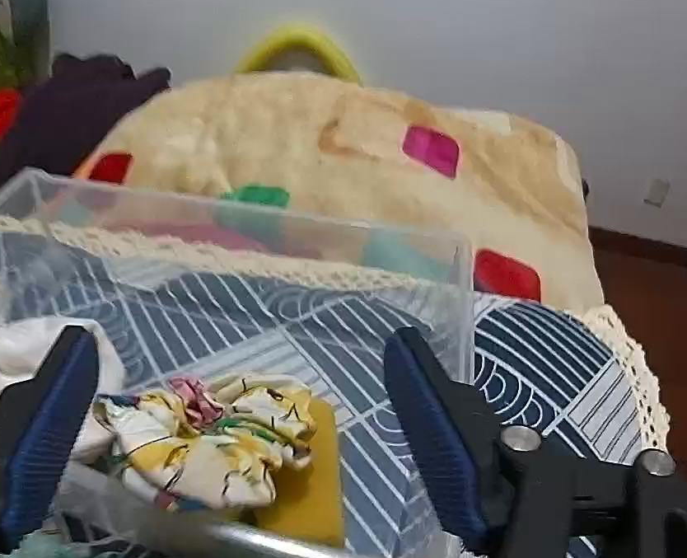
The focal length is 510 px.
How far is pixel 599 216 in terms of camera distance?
1.620 m

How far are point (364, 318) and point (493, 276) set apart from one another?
11.30 inches

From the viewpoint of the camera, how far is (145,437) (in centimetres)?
13.4

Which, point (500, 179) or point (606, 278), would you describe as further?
point (606, 278)

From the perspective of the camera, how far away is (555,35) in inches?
50.19

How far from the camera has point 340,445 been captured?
22.9 centimetres

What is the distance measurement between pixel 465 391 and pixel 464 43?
1.457 m

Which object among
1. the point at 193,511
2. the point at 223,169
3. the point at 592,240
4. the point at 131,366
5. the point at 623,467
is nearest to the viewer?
the point at 623,467

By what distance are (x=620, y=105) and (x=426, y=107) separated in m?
0.996

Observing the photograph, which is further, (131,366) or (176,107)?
(176,107)

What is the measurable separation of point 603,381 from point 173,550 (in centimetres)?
22.3

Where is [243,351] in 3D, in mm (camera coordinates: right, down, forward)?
(-52, 39, 268)

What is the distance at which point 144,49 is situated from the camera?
1.447m

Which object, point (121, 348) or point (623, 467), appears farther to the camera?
point (121, 348)

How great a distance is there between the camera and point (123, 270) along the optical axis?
0.302 meters

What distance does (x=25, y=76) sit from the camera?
140.1 centimetres

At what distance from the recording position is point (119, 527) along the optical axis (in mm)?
169

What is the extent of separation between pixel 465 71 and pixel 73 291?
4.499 ft

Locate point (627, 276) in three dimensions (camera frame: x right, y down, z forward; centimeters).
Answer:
(99.9, 2.3, 158.6)

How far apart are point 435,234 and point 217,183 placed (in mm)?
438

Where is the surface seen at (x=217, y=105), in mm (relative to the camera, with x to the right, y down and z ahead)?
(-183, -258, 709)

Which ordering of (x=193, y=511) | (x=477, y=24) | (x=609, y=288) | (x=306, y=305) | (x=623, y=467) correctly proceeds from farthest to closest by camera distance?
1. (x=609, y=288)
2. (x=477, y=24)
3. (x=306, y=305)
4. (x=193, y=511)
5. (x=623, y=467)

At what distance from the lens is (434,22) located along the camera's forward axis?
1.310m
